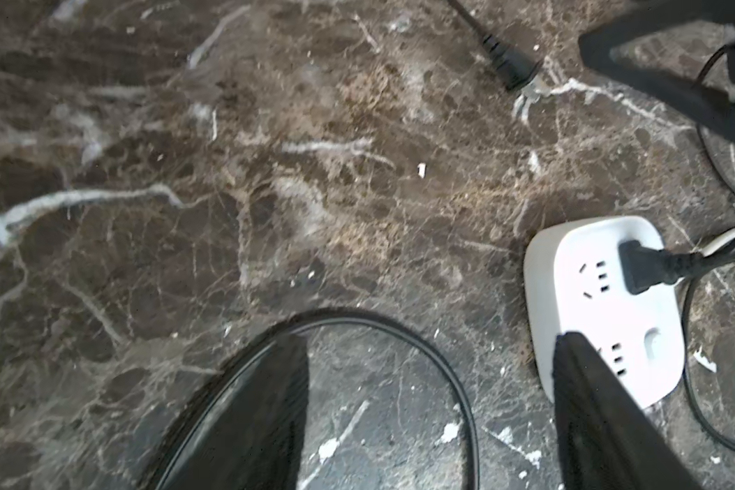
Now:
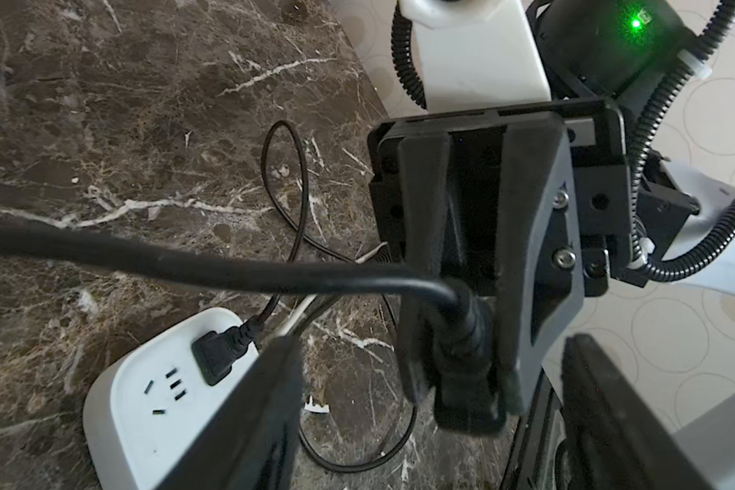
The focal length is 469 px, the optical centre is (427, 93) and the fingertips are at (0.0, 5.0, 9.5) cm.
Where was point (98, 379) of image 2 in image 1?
[537, 235]
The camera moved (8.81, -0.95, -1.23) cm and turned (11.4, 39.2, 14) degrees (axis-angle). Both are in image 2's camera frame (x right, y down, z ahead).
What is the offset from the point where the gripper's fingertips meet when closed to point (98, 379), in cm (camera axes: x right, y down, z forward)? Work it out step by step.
In image 1: (537, 235)
Lens distortion: small
Without the rotation = (537, 235) rotated by (-11.4, -39.2, -14) degrees = (248, 366)
Disparity in x = 248 − 98 = 150 px
Pixels from centre = 248 − 427 = -179 px
Depth = (focal length × move right − pixels from centre × move ahead) ÷ disparity = (469 × 8.81 − (-179) × (-1.23)) ÷ 150 = (4131.89 − 220.17) ÷ 150 = 3911.72 ÷ 150 = 26.1 cm
Right of the camera ≈ -18.4 cm
Down from the camera ≈ 14.9 cm
Offset = (right, down, depth) − fingertips = (-18.4, 14.9, 26.1) − (0.0, 5.0, 9.5) = (-18.4, 9.9, 16.6) cm
If I closed now, would that point be between the fingertips? no
